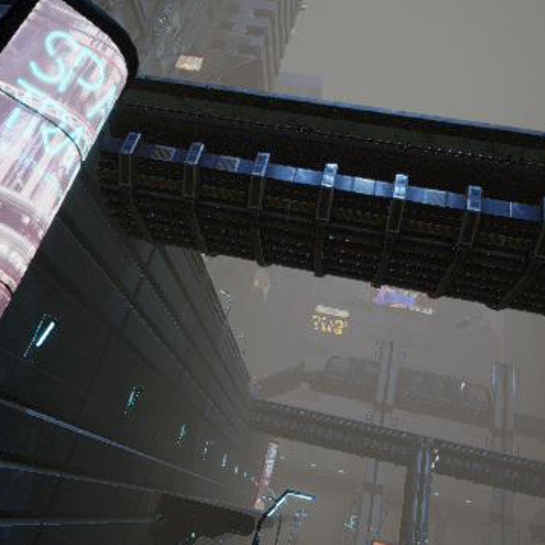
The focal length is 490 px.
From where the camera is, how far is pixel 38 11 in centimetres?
753

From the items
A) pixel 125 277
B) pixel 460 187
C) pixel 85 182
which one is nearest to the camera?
pixel 460 187

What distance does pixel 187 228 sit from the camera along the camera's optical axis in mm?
10652

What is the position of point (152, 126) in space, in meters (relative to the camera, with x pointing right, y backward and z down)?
(-2.41, -9.80, -2.97)

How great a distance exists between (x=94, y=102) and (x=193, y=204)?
8.85 ft

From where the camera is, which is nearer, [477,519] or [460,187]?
[460,187]

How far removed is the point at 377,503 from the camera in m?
54.5

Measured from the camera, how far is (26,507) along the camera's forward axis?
10.0 m

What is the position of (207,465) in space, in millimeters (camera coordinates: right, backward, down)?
(-3438, -26607, 10237)

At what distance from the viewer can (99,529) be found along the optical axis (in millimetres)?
13727

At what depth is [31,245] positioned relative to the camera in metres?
7.86

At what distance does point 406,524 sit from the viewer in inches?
1382

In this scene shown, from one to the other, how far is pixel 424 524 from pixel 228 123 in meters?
32.3

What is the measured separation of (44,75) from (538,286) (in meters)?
9.60

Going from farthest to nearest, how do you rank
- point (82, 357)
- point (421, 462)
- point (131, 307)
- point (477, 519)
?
point (477, 519), point (421, 462), point (131, 307), point (82, 357)

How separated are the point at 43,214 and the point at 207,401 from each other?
1603 centimetres

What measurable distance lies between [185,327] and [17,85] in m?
11.2

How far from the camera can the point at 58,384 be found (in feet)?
34.9

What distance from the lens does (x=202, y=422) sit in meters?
23.8

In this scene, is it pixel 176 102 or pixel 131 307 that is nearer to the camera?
pixel 176 102

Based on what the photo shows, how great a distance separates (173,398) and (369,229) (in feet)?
40.2

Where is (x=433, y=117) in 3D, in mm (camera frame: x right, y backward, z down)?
(2946, -8636, -2843)

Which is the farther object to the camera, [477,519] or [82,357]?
[477,519]
